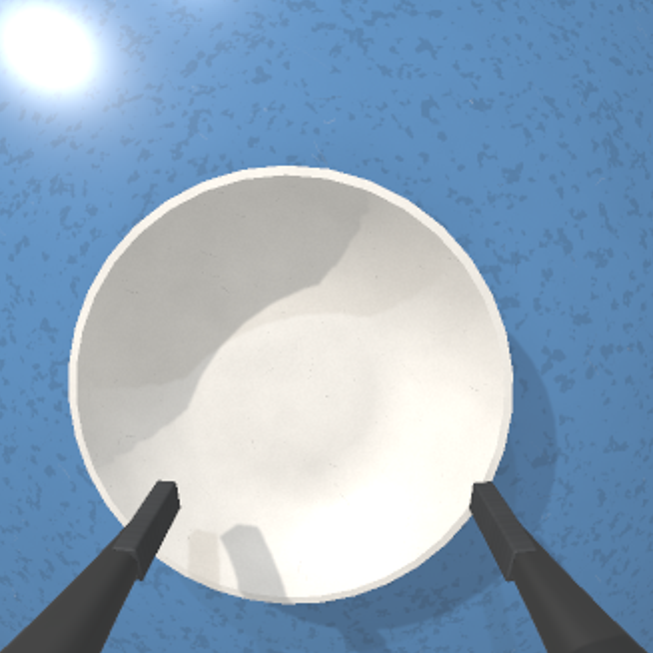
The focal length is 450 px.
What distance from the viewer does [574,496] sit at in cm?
16.4

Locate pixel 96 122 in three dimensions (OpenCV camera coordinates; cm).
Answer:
(-9.2, -8.6, 15.5)

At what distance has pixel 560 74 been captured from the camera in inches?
6.07

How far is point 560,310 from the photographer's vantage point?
0.523 feet

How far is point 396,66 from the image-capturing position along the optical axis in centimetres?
15.4

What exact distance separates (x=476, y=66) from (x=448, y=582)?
21.6 centimetres

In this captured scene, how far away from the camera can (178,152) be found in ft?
0.512

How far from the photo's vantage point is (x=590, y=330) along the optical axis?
160 mm

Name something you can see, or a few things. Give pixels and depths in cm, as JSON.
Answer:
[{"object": "bowl", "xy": [292, 382], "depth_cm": 15.7}]

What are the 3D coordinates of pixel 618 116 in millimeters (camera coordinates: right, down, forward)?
(126, -98, 155)

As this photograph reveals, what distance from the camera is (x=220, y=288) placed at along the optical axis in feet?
0.500

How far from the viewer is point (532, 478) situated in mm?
163

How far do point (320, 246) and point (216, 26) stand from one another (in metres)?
0.107
